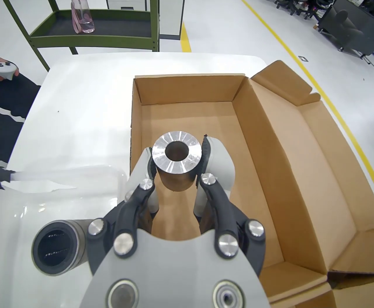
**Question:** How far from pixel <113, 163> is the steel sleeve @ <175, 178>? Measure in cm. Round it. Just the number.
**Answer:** 17

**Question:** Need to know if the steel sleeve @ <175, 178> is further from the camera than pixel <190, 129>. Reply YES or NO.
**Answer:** NO.

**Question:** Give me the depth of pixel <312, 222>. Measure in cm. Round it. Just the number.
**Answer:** 15

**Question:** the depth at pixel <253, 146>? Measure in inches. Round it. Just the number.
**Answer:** 10

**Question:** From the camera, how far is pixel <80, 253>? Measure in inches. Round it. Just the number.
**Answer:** 5

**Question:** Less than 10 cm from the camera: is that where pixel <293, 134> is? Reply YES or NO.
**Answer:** NO.

